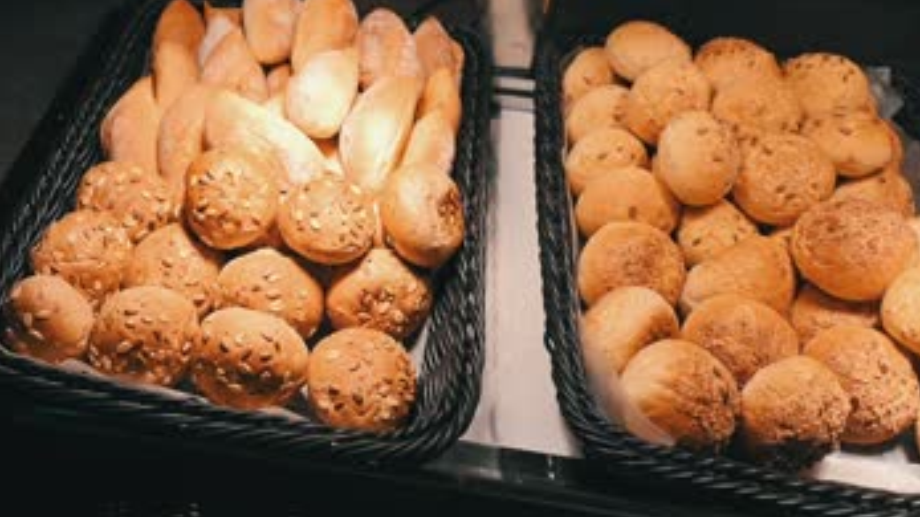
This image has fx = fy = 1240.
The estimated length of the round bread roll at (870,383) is 7.1 cm.
